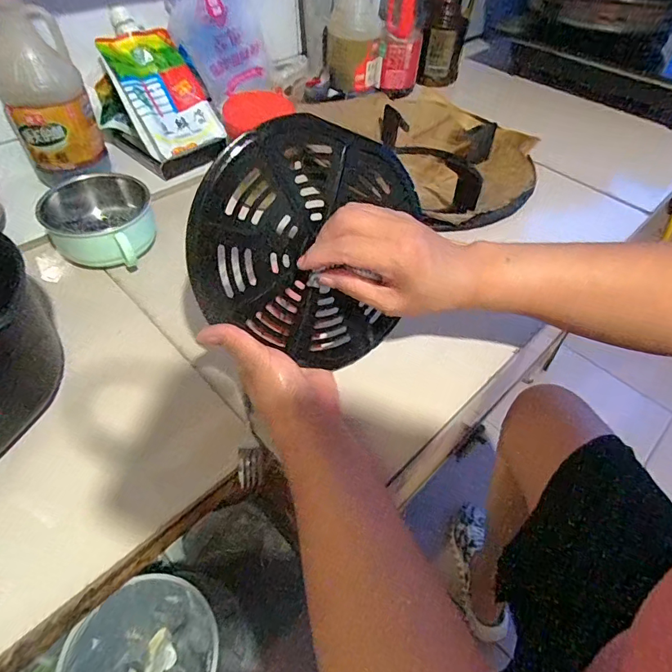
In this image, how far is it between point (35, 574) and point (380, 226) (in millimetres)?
337

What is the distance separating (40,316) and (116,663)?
0.568 m

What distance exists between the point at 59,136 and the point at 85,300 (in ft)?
0.637

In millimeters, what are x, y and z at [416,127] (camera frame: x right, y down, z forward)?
(134, -347, 727)

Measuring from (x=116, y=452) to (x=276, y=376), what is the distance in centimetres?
14.6

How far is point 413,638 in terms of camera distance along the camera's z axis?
0.238 m

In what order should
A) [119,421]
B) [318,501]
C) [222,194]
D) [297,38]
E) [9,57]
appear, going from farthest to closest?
1. [297,38]
2. [9,57]
3. [119,421]
4. [222,194]
5. [318,501]

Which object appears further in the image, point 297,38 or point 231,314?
point 297,38

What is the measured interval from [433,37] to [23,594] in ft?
3.042

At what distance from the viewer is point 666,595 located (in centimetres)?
29.9

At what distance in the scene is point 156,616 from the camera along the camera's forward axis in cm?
70.4

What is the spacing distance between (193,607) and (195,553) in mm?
106

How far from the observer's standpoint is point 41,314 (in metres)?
0.382

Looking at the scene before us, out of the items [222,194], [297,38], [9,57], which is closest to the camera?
[222,194]

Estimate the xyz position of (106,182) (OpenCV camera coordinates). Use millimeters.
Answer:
(-254, -170, 483)

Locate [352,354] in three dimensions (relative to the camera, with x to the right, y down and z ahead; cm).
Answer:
(1.5, 1.7, 39.6)

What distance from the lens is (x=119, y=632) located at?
65.5cm

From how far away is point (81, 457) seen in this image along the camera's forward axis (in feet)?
1.138

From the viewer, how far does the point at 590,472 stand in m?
0.563

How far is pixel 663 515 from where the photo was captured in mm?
516

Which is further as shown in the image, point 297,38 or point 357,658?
point 297,38

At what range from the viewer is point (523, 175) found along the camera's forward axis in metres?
0.618

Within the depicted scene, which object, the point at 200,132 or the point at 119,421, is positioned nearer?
the point at 119,421
